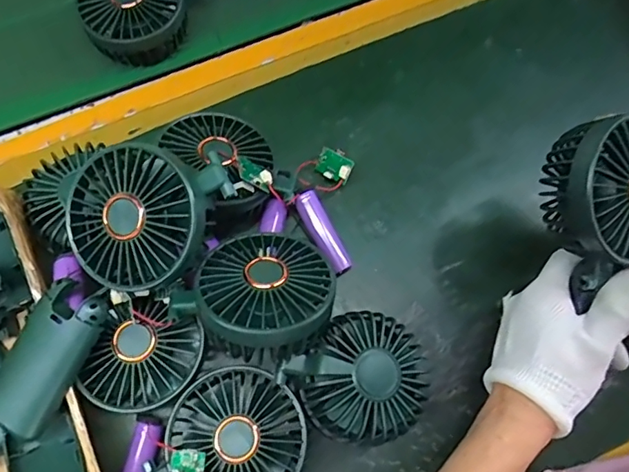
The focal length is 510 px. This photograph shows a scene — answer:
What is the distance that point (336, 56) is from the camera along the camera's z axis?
0.441 m

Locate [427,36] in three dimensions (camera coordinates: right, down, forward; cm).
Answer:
(10.1, -17.8, 45.5)

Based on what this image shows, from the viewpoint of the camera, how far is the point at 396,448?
14.25 inches

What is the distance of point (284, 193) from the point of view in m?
0.383

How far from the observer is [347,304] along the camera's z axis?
390mm

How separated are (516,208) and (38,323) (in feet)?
1.238

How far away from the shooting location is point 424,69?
44.8cm

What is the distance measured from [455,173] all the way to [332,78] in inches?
5.26

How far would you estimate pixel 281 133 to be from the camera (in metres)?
0.435

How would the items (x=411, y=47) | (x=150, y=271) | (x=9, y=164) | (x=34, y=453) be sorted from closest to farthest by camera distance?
1. (x=150, y=271)
2. (x=34, y=453)
3. (x=9, y=164)
4. (x=411, y=47)

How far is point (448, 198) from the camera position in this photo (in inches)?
16.55

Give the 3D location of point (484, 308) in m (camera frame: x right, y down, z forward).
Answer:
(0.131, 0.056, 0.392)

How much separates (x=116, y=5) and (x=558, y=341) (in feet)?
1.360

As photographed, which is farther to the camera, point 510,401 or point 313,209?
point 313,209

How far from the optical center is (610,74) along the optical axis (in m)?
0.434

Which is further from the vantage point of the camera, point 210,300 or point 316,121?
point 316,121

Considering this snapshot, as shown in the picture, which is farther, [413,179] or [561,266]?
[413,179]

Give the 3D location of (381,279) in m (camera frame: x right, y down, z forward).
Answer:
(0.052, 0.033, 0.393)

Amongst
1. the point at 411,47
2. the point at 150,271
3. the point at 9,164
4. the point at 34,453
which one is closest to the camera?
the point at 150,271

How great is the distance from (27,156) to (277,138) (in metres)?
0.202

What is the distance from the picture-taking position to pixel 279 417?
35.3 cm

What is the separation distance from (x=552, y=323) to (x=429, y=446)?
5.08 inches

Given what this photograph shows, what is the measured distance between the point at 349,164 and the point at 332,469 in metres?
0.222
